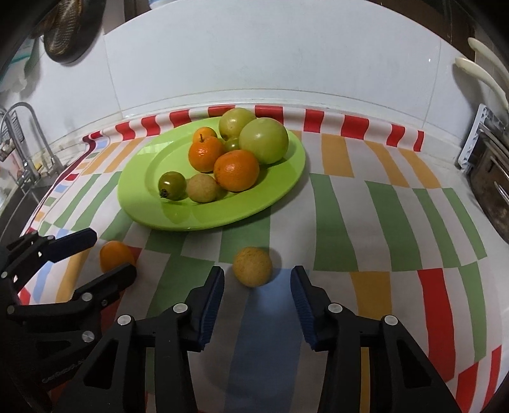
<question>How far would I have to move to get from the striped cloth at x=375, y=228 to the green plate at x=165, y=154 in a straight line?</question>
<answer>About 26.3 centimetres.</answer>
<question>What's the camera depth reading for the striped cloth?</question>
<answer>About 15.4 centimetres.</answer>
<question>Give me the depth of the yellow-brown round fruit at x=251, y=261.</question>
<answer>About 11.8 centimetres.</answer>
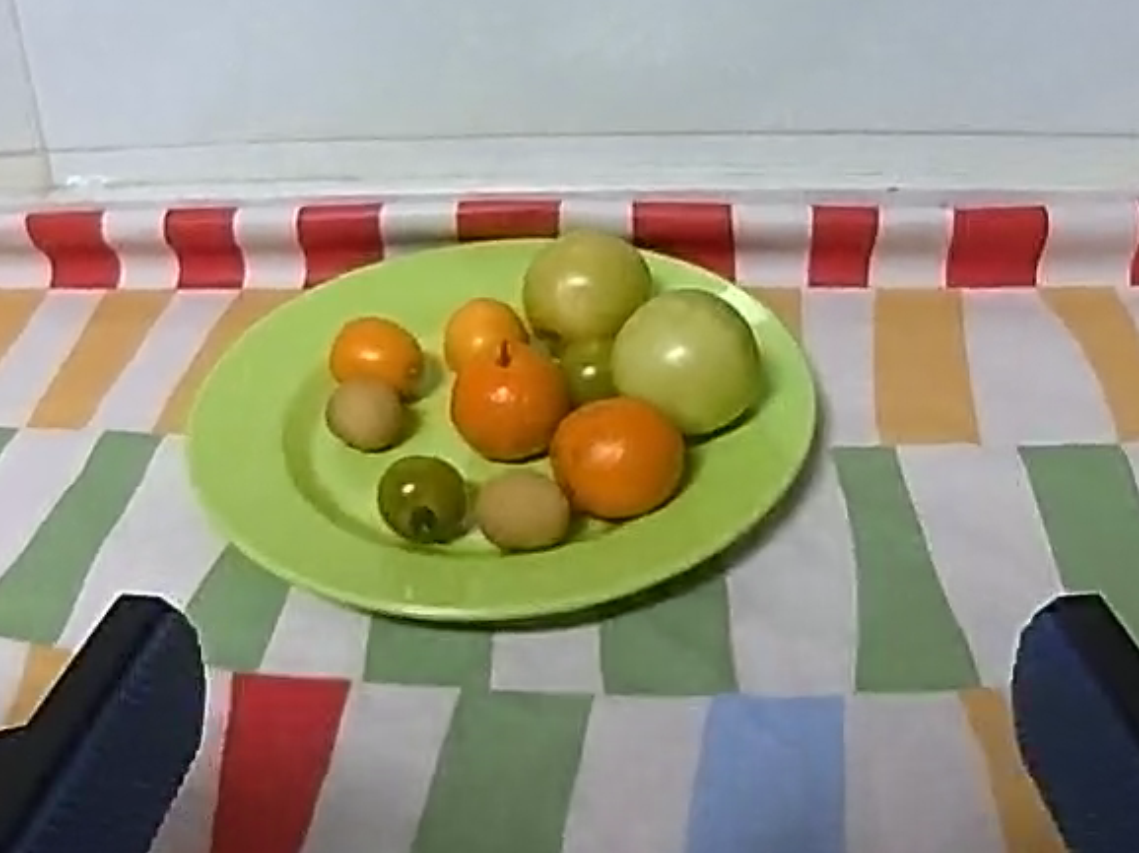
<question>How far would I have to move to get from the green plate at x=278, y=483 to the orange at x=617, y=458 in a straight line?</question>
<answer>About 11.5 centimetres.</answer>
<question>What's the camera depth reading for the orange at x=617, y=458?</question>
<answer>About 36.6 centimetres.</answer>
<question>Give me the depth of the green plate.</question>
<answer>About 38.9 centimetres.</answer>
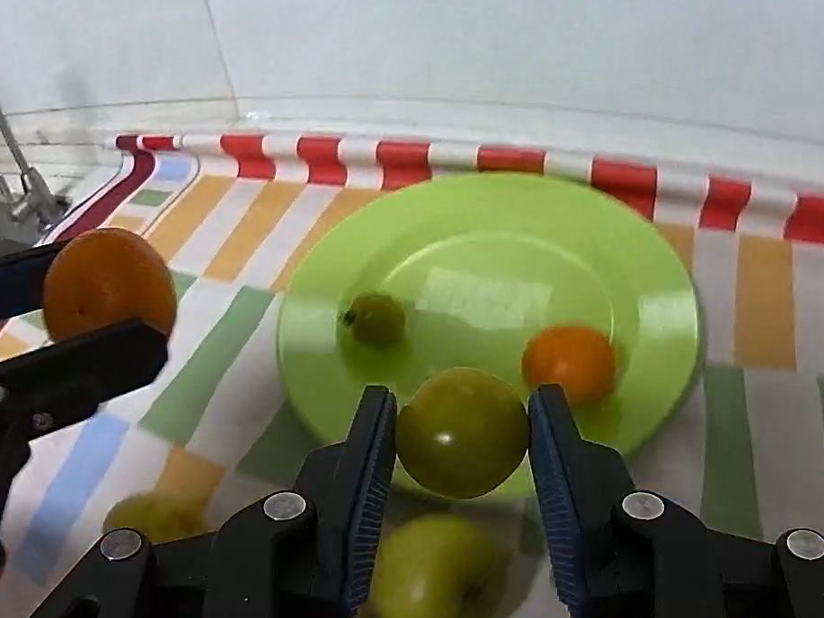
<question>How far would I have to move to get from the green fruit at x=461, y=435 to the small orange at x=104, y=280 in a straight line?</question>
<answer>About 9.2 centimetres.</answer>
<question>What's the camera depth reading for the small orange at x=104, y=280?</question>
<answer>About 11.6 centimetres.</answer>
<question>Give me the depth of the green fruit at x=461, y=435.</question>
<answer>About 10.7 centimetres.</answer>
